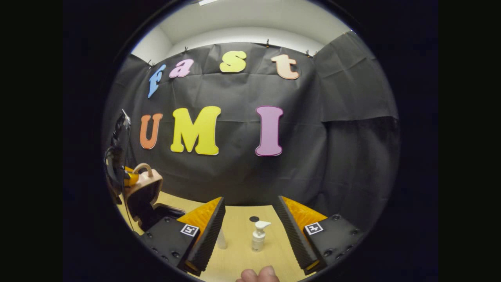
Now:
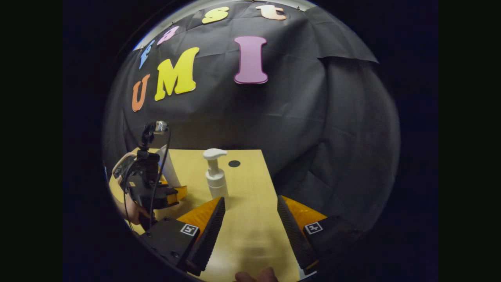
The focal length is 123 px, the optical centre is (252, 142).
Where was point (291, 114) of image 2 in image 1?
[297, 176]
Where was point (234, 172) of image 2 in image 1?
[255, 226]
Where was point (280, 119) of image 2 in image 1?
[289, 181]
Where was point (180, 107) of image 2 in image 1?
[201, 166]
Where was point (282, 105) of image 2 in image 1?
[291, 170]
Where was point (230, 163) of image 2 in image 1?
[251, 219]
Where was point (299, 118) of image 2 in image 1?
[303, 178]
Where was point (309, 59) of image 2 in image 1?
[314, 125]
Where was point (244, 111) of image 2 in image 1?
[260, 177]
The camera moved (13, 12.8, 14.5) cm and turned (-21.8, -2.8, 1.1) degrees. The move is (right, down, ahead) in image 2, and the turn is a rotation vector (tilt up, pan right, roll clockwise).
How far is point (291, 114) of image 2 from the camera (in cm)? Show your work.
Same point in image 1: (297, 176)
Lens distortion: too large to triangulate
Depth by eye ≈ 61.8 cm
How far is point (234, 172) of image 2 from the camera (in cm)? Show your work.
Same point in image 1: (255, 226)
Lens distortion: too large to triangulate
Depth by eye ≈ 45.9 cm
